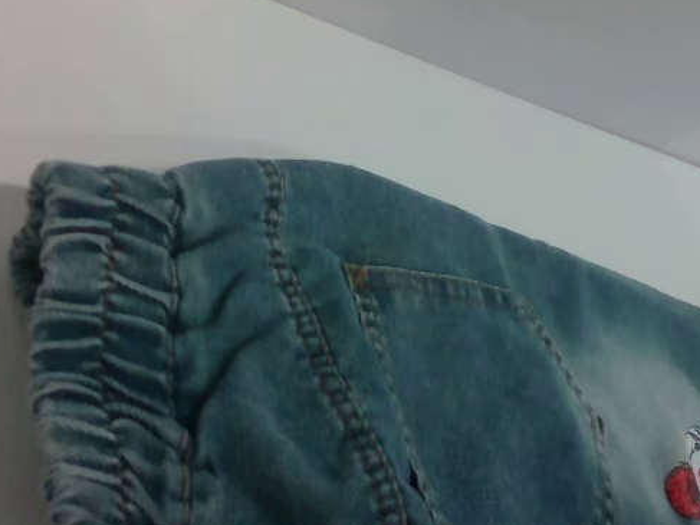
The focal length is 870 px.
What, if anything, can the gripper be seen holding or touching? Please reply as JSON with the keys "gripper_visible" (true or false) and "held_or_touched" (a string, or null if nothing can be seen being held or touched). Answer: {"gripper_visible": false, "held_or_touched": null}
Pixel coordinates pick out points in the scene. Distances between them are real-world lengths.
How far is pixel (319, 51) located from pixel (602, 171)? Answer: ~232 millimeters
Please compute the straight-line distance between the ruffled waist @ (105, 340) and the back pocket @ (493, 412). Answer: The distance is about 170 millimeters.
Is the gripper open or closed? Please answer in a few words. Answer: No gripper is visible.
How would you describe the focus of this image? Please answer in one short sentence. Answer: The image is somewhat soft and slightly blurred.
